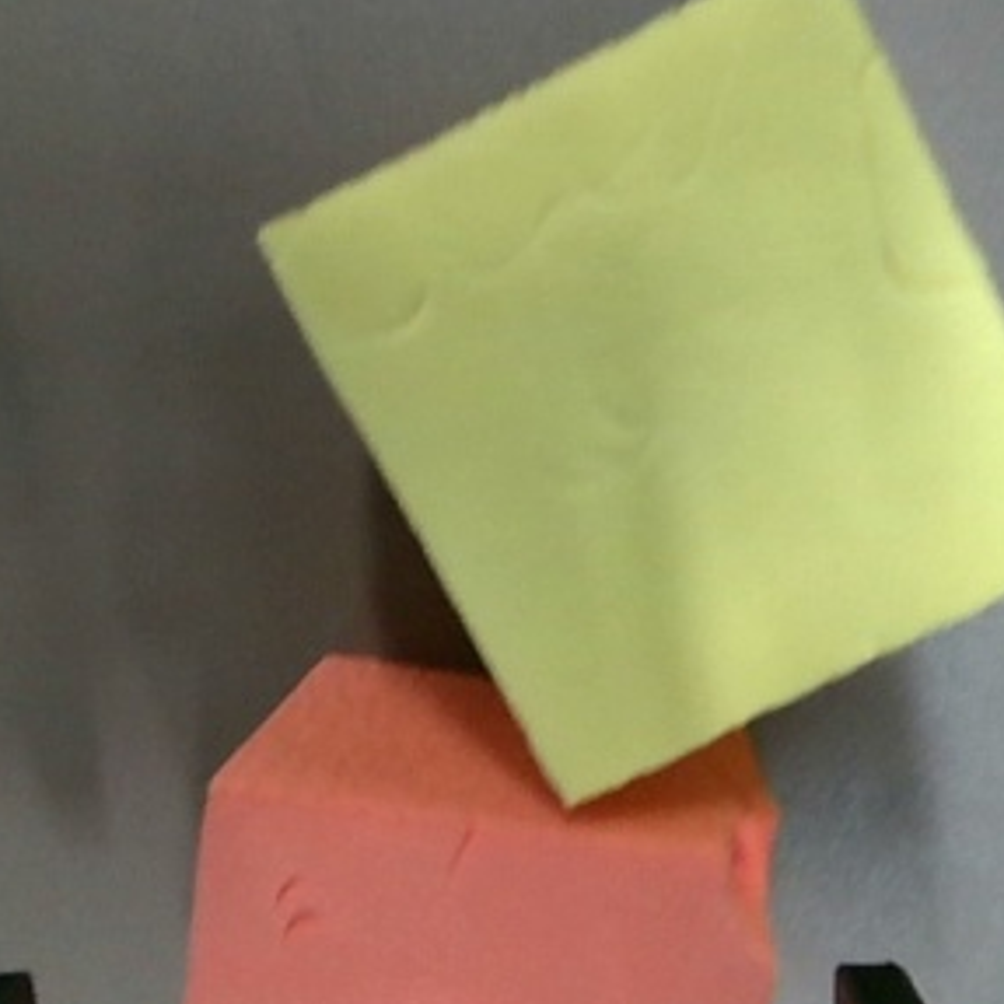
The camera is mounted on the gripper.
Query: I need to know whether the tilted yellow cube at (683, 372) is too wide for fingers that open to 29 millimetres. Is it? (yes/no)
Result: Yes
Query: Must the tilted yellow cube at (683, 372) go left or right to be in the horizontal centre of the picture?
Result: Left
